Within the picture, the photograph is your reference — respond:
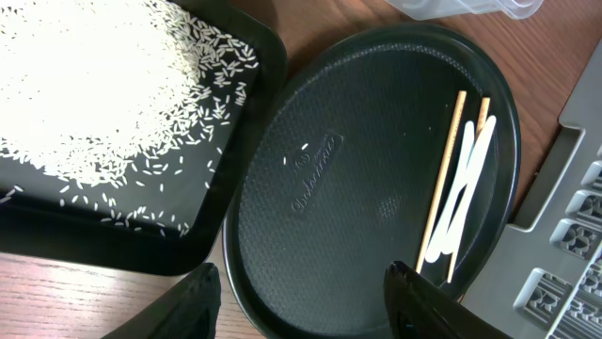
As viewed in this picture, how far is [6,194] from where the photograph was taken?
0.20 meters

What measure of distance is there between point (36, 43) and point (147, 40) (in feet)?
0.20

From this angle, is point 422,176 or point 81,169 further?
point 422,176

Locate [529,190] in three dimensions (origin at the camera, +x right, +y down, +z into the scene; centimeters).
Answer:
(31.5, 2.8, 42.2)

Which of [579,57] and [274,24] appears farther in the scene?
[579,57]

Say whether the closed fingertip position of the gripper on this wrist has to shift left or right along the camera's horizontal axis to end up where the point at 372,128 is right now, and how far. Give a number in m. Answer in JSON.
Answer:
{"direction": "right", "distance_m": 0.067}

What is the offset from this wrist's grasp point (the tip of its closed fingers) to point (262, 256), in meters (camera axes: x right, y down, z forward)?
(-0.037, 0.047, 0.191)

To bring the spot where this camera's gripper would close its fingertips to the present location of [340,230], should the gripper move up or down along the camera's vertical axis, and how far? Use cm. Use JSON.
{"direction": "down", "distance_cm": 2.8}

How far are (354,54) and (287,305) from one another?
0.826 ft

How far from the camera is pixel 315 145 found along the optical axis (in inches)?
10.90

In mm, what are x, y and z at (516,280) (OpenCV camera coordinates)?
(277, 142, 392)

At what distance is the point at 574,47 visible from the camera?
382 mm

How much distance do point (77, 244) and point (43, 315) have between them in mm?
73

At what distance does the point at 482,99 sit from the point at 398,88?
115mm

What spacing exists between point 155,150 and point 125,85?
48 millimetres

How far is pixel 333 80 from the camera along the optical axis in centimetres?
26.6

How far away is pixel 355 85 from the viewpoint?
27.5cm

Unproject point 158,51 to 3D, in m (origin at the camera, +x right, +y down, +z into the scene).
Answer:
(-0.100, -0.082, 0.209)

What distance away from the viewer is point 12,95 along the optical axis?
0.611ft

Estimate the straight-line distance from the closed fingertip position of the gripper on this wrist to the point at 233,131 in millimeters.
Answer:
171

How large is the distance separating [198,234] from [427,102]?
25.4 centimetres

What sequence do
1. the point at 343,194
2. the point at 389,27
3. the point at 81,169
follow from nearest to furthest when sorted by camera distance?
the point at 81,169 → the point at 389,27 → the point at 343,194

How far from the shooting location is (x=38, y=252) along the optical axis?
7.67 inches

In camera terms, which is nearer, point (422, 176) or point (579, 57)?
point (422, 176)

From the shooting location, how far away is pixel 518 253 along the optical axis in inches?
15.67

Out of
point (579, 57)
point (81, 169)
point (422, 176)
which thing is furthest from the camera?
point (579, 57)

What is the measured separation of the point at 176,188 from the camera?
23.9 centimetres
